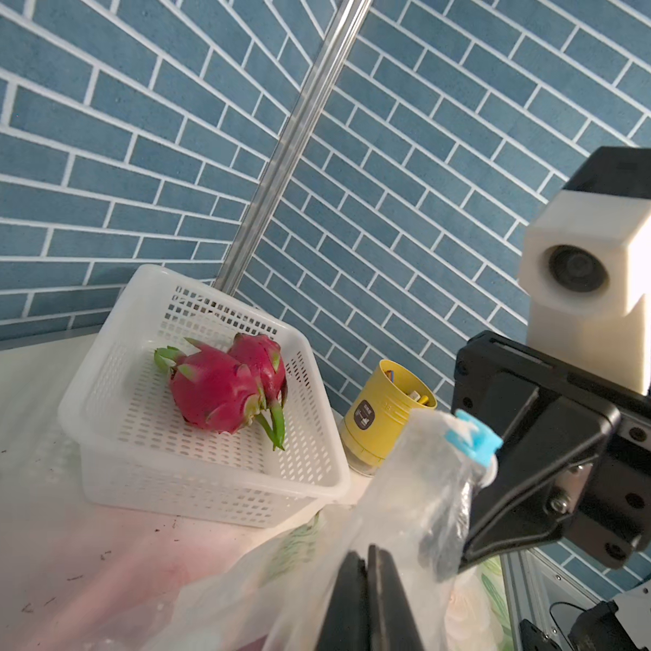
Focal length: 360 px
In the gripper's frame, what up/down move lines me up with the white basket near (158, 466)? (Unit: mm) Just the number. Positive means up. -112
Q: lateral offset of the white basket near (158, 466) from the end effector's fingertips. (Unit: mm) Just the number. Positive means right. -158
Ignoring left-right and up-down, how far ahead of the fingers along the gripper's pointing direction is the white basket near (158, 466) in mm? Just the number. 148
